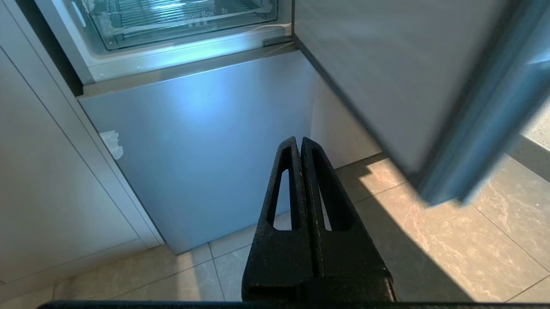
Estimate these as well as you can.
Looking at this photo, would you say the point at [41, 84] is nearer to the camera than the point at [389, 217]? (Y/N) Y
Work out how far the point at [100, 284] is from the camera's viewpoint. Give it in m. 1.103 m
Estimate how far from the lens the point at [520, 243] is. Give it in m. 1.175 m
The point at [421, 287]: more than 2 m from the lens or not? (Y/N) N
What's the distance from my viewpoint to the point at [49, 282], in m? 1.091 m
Please tell me the depth of the point at [236, 188] as seen from the camera. Give it in m. 1.039 m
